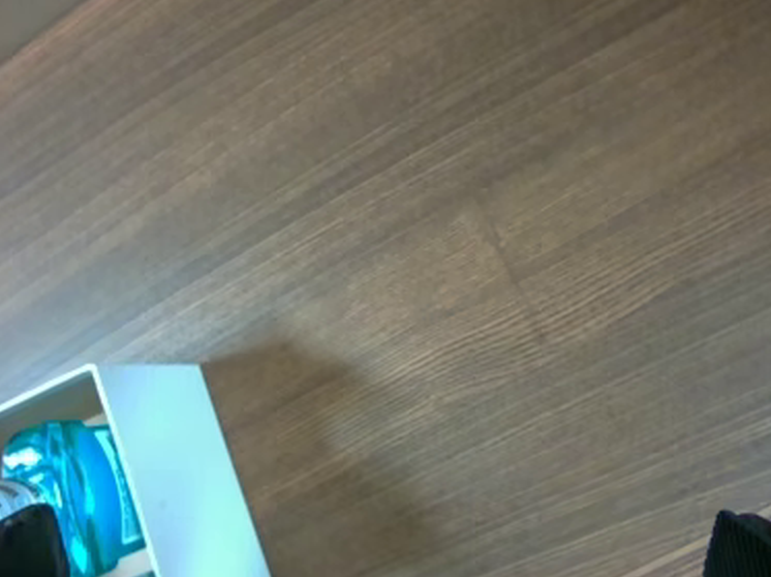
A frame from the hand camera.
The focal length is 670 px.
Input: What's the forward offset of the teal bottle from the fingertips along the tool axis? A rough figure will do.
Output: 0.17 m
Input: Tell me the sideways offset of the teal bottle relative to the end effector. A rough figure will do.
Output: Left by 0.16 m
